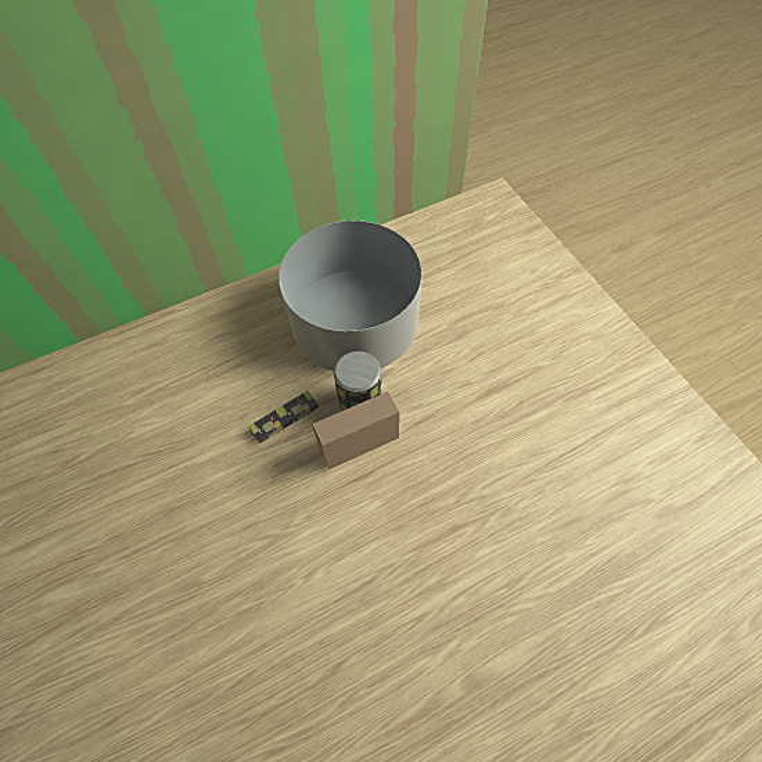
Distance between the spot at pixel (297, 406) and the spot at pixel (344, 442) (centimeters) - 14.1 cm
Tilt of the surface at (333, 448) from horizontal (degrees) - 89°
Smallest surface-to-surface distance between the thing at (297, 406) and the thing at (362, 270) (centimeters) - 5.8 cm
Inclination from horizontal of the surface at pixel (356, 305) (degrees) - 0°
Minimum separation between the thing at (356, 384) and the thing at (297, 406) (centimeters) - 3.5 cm
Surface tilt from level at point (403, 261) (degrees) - 90°
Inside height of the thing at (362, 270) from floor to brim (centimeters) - 12.9 cm
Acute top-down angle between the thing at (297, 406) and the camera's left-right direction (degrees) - 35°
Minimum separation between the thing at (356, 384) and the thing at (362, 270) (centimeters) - 2.1 cm
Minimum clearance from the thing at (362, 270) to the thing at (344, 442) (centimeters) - 9.9 cm
